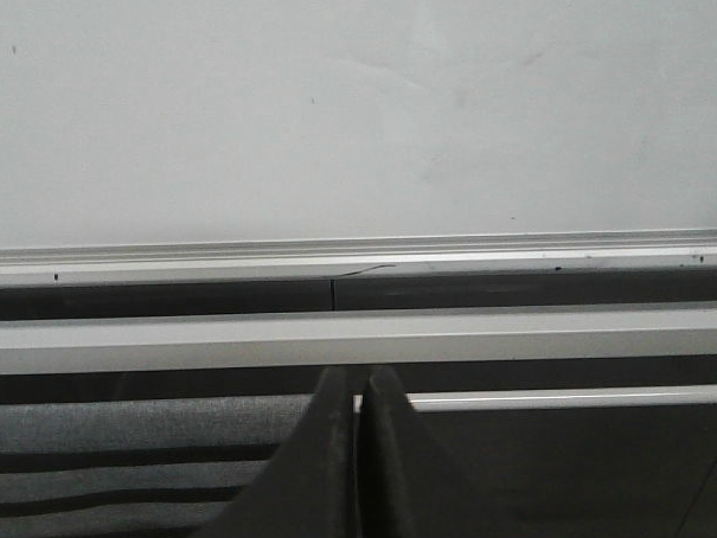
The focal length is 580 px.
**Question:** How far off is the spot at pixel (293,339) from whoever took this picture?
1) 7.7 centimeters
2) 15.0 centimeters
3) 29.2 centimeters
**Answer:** 3)

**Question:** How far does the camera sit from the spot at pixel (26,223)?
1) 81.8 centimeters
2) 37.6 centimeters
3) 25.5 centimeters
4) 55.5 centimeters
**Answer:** 3)

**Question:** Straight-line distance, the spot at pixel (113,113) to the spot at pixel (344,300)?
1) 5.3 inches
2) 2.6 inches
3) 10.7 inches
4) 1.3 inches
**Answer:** 1)

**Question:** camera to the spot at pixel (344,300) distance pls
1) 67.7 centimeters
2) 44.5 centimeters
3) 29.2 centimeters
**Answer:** 3)

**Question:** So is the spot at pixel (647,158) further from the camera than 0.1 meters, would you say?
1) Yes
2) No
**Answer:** 1)

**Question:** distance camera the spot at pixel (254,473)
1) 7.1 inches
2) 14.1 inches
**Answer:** 2)

